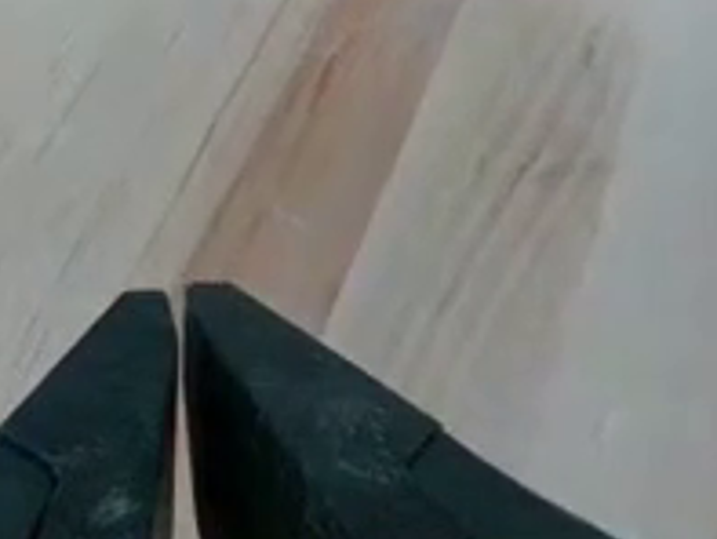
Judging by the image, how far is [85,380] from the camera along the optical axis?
8.3cm

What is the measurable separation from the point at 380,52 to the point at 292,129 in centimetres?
3.4

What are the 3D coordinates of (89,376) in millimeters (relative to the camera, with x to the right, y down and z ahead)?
(-19, 8, 83)

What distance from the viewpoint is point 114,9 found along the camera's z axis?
27.1cm

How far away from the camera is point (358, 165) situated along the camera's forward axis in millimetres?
263

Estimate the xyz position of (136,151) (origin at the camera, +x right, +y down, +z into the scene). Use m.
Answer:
(-0.047, -0.025, 0.250)

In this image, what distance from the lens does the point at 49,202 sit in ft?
0.78

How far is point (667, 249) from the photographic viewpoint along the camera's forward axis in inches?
10.72

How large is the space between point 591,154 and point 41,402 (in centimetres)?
21.8

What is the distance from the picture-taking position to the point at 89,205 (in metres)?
0.24

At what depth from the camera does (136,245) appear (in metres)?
0.24

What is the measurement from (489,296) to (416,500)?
185mm

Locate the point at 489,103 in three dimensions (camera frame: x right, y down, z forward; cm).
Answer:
(2.8, -3.8, 28.3)

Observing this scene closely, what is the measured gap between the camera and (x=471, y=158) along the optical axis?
0.27m

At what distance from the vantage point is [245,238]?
0.24m
